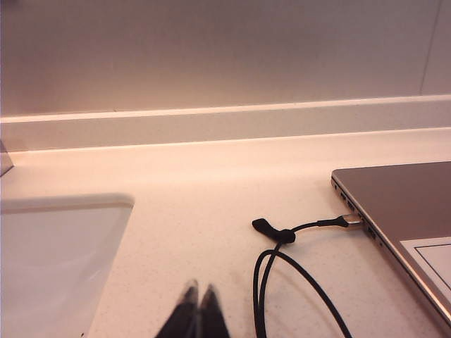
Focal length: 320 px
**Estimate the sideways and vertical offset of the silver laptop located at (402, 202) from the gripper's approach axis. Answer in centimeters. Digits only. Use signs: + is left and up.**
-16.8, -9.5

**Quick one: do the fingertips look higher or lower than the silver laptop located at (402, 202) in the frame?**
lower

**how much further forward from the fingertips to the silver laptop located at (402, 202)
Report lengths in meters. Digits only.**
0.188

